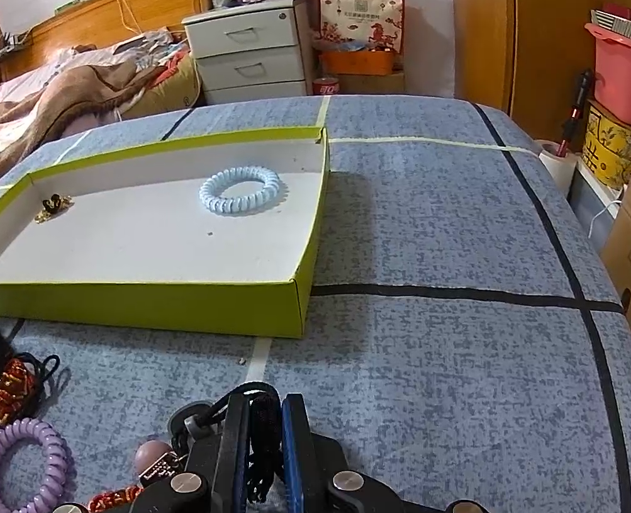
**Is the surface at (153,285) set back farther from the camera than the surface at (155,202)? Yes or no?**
No.

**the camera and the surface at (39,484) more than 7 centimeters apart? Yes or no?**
Yes.

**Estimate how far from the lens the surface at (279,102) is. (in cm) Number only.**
39

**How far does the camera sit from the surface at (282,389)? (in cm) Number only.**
14

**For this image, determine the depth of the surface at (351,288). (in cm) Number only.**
18

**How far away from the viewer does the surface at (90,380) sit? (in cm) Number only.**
15

